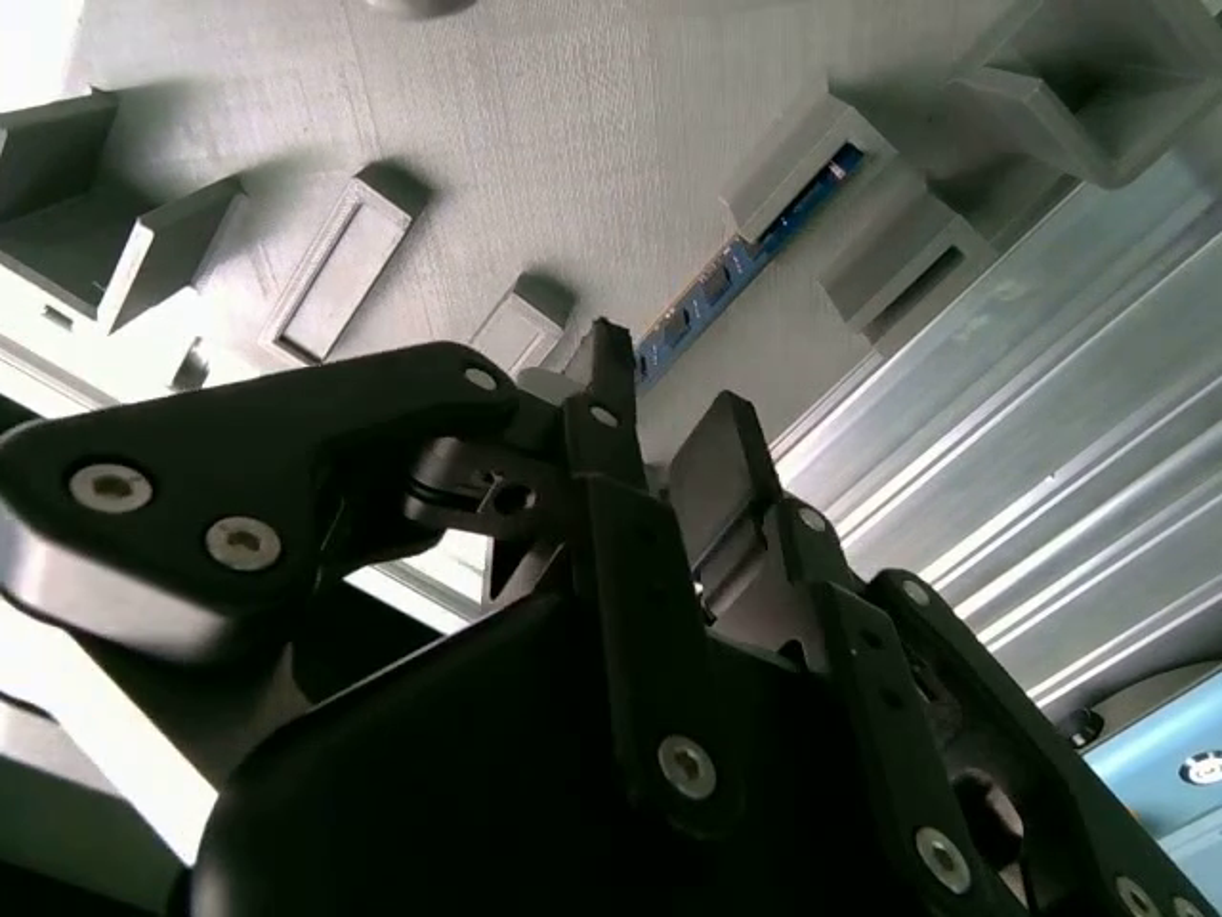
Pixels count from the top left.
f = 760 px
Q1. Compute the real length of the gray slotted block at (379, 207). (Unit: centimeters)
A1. 6.0cm

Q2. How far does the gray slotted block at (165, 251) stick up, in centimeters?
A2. 3.8cm

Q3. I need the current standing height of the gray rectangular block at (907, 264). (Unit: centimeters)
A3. 2.7cm

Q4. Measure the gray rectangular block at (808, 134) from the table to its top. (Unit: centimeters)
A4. 2.6cm

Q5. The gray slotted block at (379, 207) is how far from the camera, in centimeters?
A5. 18.7cm

